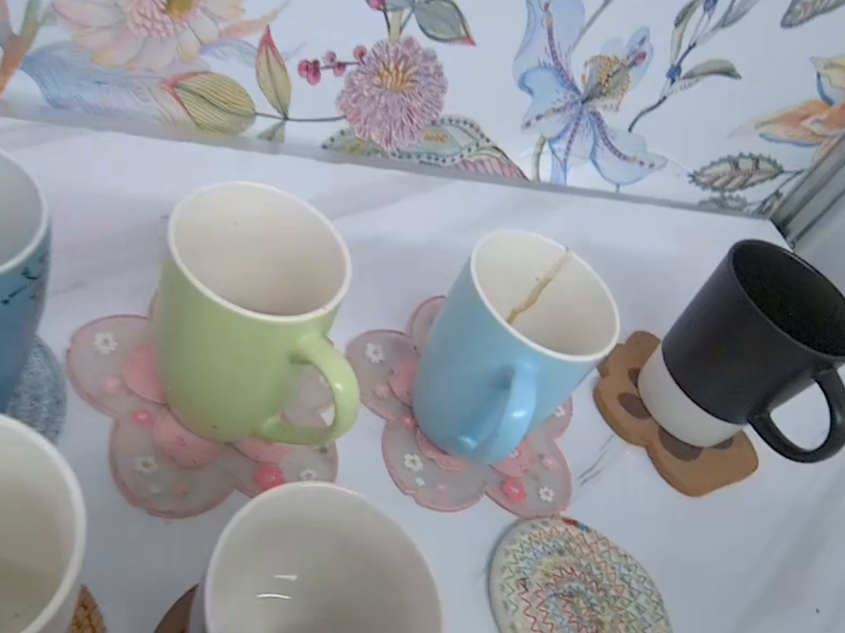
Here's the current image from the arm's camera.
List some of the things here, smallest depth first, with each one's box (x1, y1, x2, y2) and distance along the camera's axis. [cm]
- pink flower-shaped coaster: [66, 315, 336, 519]; 36.5 cm
- green mug: [157, 182, 358, 446]; 36.5 cm
- blue mug: [413, 229, 620, 464]; 41.6 cm
- pink flower-shaped coaster: [346, 297, 573, 519]; 43.2 cm
- brown flower-shaped coaster: [593, 331, 759, 497]; 47.2 cm

